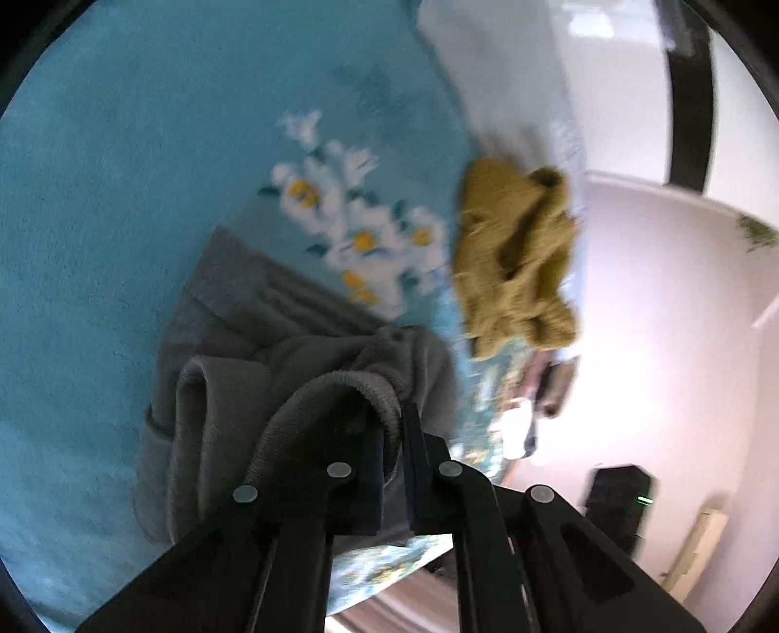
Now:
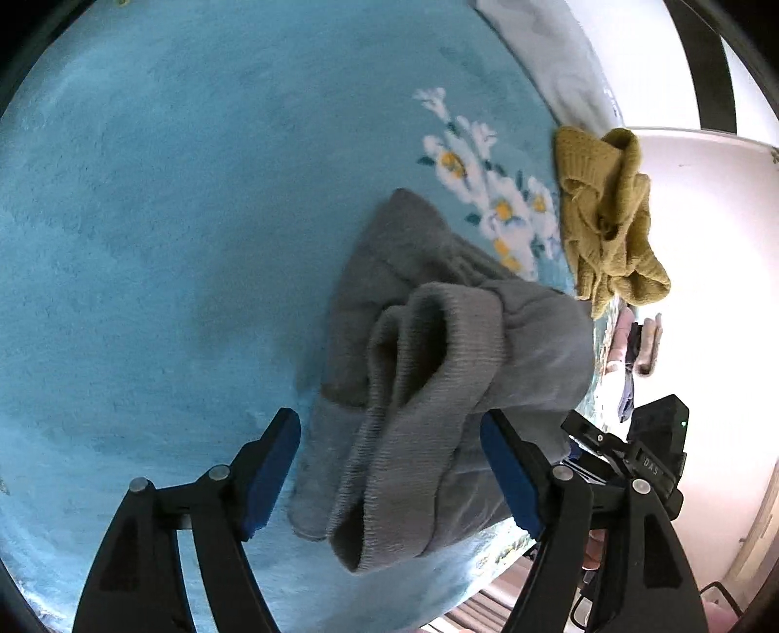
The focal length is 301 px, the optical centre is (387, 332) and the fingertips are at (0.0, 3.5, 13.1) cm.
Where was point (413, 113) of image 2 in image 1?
[267, 140]
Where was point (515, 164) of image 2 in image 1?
[397, 194]
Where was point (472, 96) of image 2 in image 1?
[358, 120]
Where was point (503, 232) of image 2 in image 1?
[358, 264]
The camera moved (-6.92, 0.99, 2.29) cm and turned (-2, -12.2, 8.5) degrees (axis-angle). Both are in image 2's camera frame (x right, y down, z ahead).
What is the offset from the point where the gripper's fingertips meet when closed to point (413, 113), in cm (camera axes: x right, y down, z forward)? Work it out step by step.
In image 1: (267, 140)
Lens distortion: too large to triangulate
Depth by eye ~ 13.9 cm
Right of the camera ~ 1.5 cm
Down from the camera ~ -12.6 cm
From the fingertips = (right, down, depth) - fingertips = (1.5, -12.6, 13.9) - (0.0, 3.5, 13.1) = (1.5, -16.1, 0.8) cm
Between the fingers? no
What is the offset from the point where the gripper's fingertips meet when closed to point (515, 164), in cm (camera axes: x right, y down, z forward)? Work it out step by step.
In image 1: (397, 194)
Lens distortion: too large to triangulate
Depth by eye ~ 21.1 cm
Right of the camera ~ 10.9 cm
Down from the camera ~ -14.4 cm
From the fingertips = (right, down, depth) - fingertips = (10.9, -14.4, 21.1) - (0.0, 3.5, 13.1) = (10.9, -17.9, 8.0) cm
Between the fingers? no
